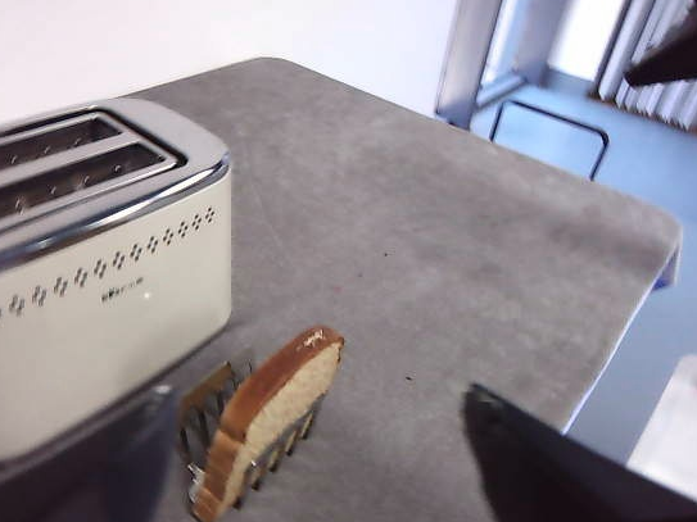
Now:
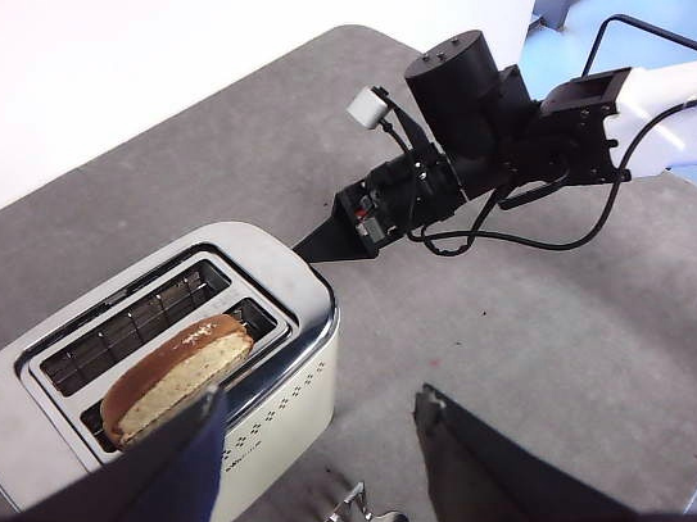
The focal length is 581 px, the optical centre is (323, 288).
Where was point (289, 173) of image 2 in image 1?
hidden
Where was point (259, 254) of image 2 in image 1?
[154, 119]
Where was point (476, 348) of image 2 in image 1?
[377, 278]
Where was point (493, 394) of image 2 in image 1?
[393, 312]
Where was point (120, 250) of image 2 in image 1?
hidden
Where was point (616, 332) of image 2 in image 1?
[508, 270]
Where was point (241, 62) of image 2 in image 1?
[163, 68]
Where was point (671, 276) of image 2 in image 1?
[556, 233]
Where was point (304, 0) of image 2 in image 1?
[226, 26]
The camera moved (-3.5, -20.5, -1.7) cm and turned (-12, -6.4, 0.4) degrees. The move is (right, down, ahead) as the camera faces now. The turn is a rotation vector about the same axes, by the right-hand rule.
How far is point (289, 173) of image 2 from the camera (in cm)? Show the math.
In image 1: hidden, so can't triangulate
Depth ≈ 78.5 cm
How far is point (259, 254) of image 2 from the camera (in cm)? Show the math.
In image 1: (154, 119)
Lens distortion: small
With the camera's turn undone = (154, 119) rotated by (12, 6.4, -0.4) degrees = (209, -16)
Parallax in y = -16 - 254 = -270 px
Pixels from centre = -16 - 288 = -304 px
Depth = (focal length × move down - pixels from centre × move ahead) / parallax = (581 × (-20.5) - (-304) × (-1.7)) / (-270) = (-11910.5 - 516.8) / (-270) = -12427.3 / (-270) = 46.0 cm
